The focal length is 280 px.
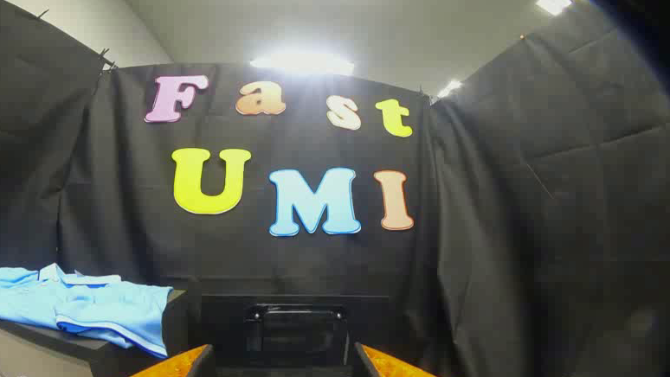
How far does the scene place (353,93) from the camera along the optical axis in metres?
1.482

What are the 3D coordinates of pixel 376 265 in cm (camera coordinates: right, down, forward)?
(18.1, 36.1, 112.9)

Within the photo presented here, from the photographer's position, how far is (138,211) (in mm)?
911

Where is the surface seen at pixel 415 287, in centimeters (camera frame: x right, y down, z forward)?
(37.3, 48.4, 115.3)

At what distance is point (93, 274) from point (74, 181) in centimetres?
45.2

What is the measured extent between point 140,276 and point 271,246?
540 millimetres

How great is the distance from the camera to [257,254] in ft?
3.304

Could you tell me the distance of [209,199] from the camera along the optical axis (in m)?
1.039

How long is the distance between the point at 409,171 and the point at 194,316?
3.899 ft

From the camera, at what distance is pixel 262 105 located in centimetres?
128.0

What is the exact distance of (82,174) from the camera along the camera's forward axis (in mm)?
820

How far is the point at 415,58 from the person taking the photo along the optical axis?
2.705 m

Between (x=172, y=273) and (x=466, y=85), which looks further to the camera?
(x=466, y=85)

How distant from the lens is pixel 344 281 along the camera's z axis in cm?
106.1

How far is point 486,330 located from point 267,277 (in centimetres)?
86.1

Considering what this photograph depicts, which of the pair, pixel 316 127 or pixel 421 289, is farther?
pixel 316 127
